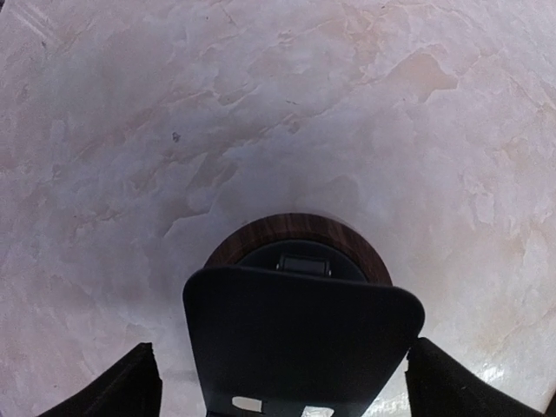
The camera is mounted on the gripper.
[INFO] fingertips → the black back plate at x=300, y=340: 0.8 inches.
